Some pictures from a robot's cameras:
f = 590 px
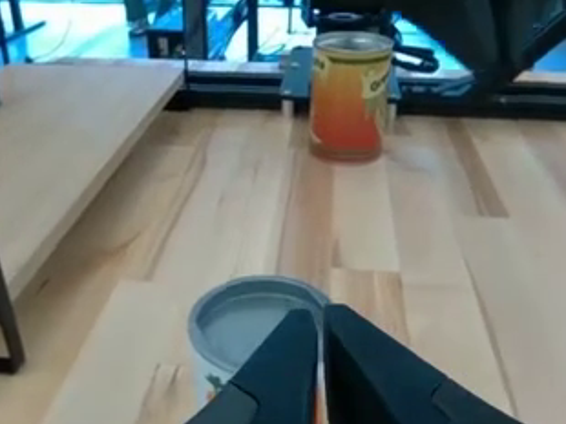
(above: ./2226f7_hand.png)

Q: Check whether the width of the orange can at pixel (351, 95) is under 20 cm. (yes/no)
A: yes
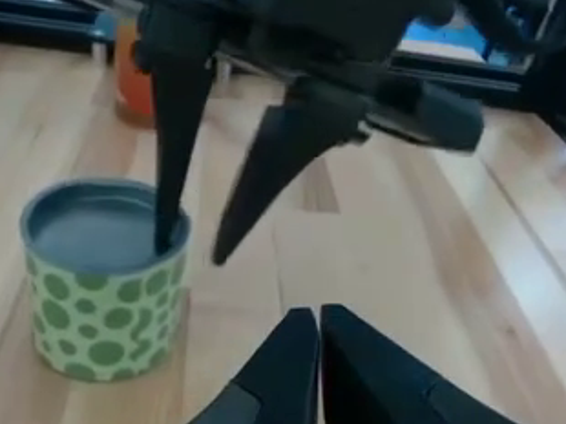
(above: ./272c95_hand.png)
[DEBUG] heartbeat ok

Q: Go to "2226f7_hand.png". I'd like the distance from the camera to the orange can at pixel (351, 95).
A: I'd estimate 48.8 cm.
